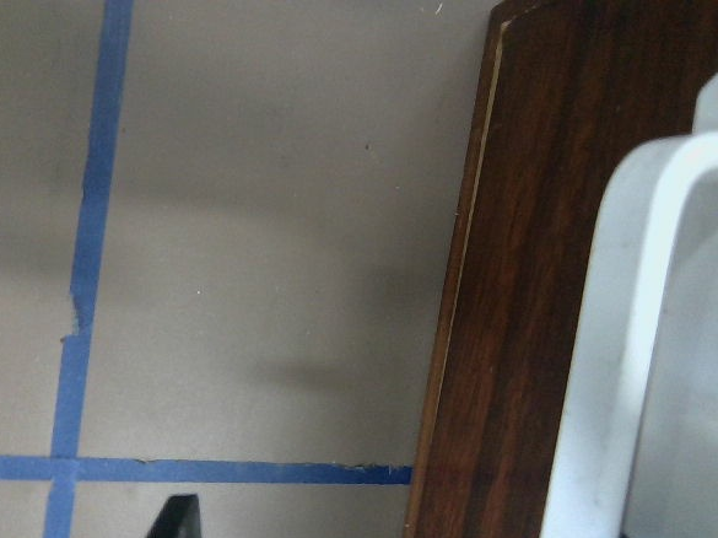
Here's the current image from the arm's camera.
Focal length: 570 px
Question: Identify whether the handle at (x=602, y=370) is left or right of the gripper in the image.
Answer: Right

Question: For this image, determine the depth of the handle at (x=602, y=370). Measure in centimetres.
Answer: About 11.6 cm

